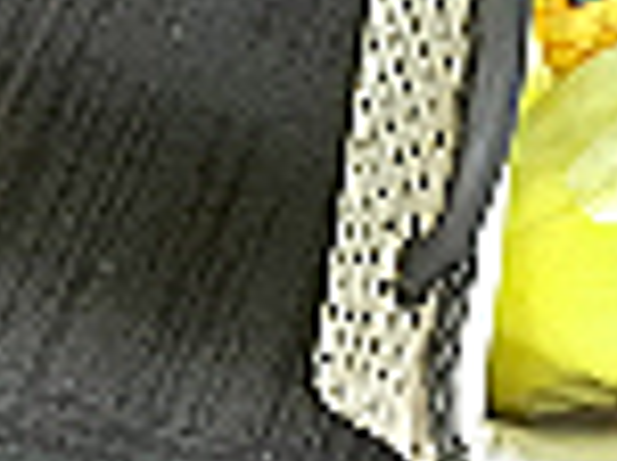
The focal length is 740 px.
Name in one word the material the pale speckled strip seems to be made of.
Fabric
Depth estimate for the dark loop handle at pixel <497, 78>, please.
8.2 inches
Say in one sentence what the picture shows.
It is a blurry close-up of a dark lined surface, a cream speckled strip with a dark curved band, and a bright yellow rounded object on the right.
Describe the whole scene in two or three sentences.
A dark surface with faint slanting lines fills the left side, beside a cream strip covered in small dark specks. A dark grey curved band runs down from the top and ends over the speckled strip. At the right edge is a rounded, shiny yellow object, with a bit of something orange above it.
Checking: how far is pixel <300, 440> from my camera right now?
16.0 inches
